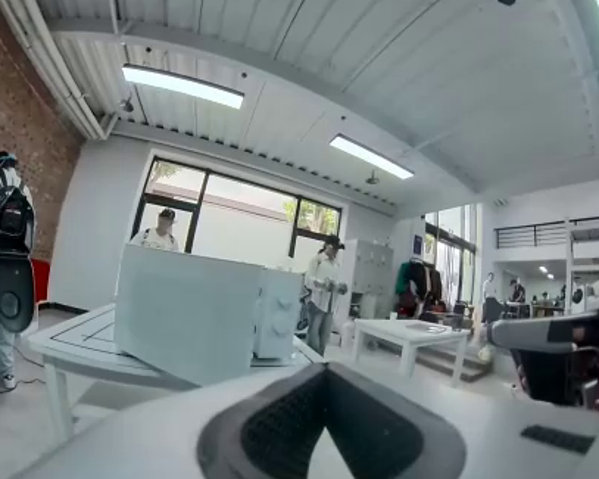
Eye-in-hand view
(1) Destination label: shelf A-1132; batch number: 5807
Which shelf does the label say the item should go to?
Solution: Shelf A-1132
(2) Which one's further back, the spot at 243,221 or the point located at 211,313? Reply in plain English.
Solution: The spot at 243,221, it's more distant.
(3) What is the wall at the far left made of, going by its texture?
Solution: Brick
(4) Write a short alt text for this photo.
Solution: A wide-angle view of a bright indoor workspace with white tables, a large white box-like object and several people.
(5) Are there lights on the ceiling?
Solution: Yes, there are.
